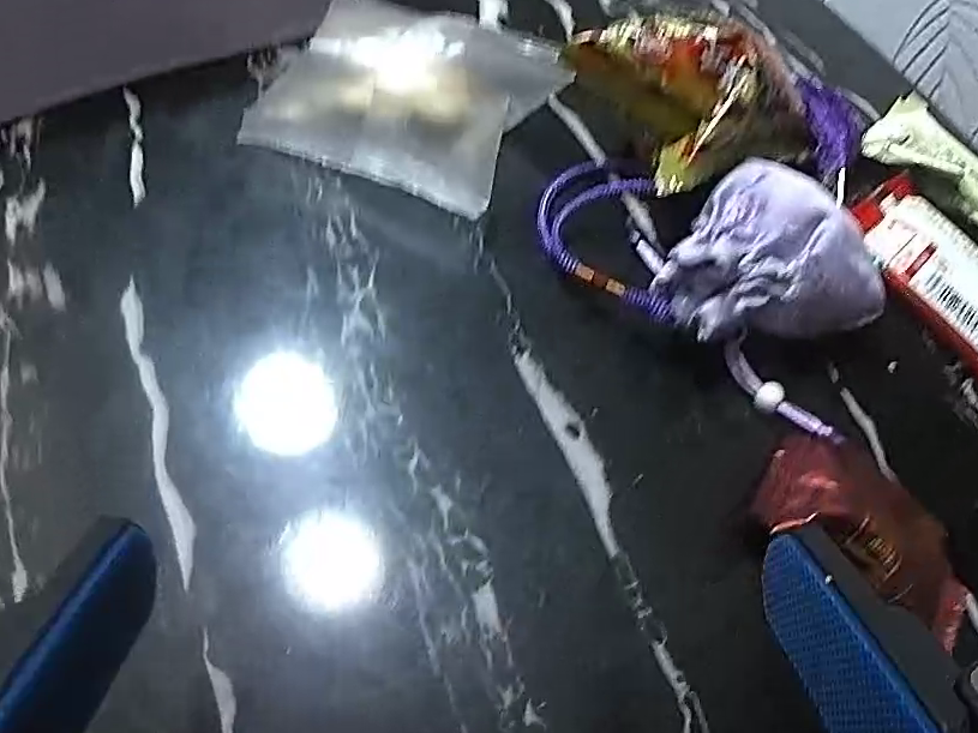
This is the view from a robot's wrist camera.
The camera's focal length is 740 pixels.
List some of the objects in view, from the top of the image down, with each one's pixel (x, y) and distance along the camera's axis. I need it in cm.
gold snack wrapper: [715, 95], 20.5 cm
purple drawstring pouch: [771, 250], 17.9 cm
dark red snack packet: [898, 546], 14.7 cm

